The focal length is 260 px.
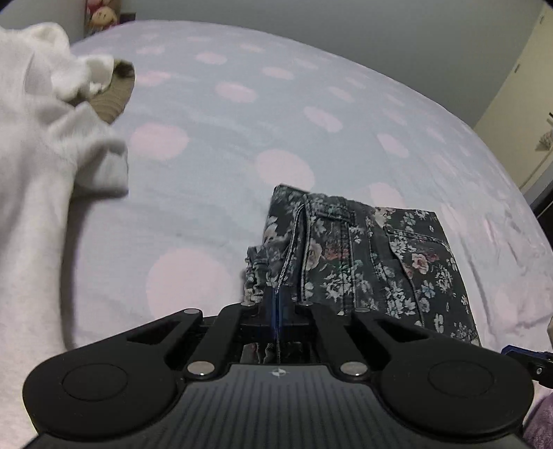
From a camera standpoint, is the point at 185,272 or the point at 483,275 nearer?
the point at 185,272

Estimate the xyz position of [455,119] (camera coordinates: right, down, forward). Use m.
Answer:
(0.737, -0.439, 0.805)

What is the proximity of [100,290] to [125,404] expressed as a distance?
0.144 metres

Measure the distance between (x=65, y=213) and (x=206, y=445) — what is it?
17.5 centimetres

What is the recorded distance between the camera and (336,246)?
20.4cm

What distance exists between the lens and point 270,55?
1.874 feet

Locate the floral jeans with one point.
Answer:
(364,262)

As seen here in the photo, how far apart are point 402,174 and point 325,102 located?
206mm

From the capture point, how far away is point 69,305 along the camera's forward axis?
0.438 ft

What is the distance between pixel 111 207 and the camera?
0.193 metres

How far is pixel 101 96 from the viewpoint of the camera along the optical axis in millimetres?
239

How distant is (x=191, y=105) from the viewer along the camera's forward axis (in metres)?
0.320

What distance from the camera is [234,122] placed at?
0.318 meters

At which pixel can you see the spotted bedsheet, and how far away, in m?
[214, 165], 0.258 m

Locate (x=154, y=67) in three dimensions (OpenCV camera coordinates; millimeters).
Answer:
(-233, -302, 384)

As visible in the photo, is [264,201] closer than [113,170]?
No

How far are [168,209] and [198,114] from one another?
16.8 centimetres

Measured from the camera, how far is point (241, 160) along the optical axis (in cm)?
27.3

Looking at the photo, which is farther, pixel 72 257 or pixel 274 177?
pixel 274 177
